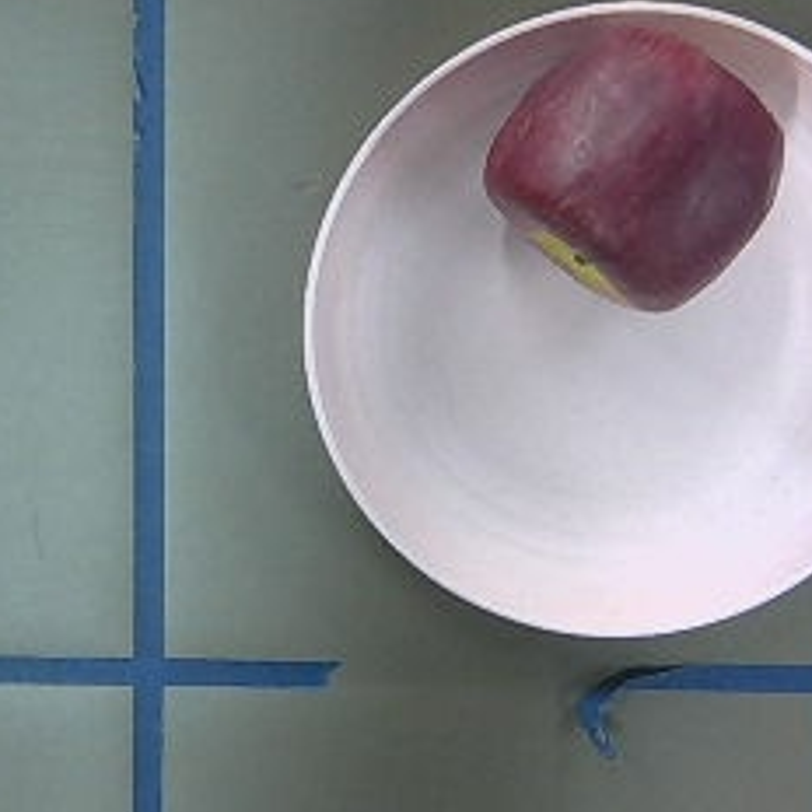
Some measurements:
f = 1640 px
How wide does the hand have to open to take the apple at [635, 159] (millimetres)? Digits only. 72
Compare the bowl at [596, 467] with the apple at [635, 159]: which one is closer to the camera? apple
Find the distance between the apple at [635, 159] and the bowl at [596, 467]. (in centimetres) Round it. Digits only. 13
